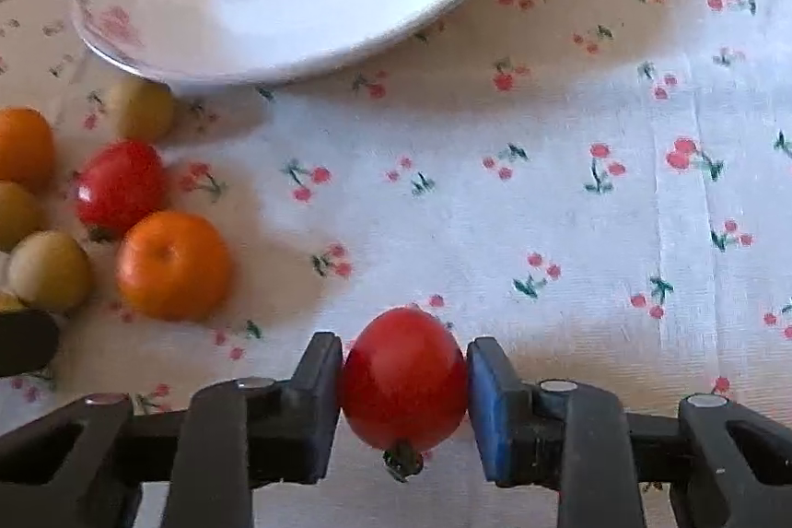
In the frame, the small orange fruit at x=176, y=265 relative to the oval red tomato at x=401, y=390 is on the left.
Along the image's vertical axis, the small orange fruit at x=176, y=265 is displaced from the oval red tomato at x=401, y=390 in this direction: up.
Pushing the oval red tomato at x=401, y=390 to the small orange fruit at x=176, y=265 moves it, in depth from the camera, farther
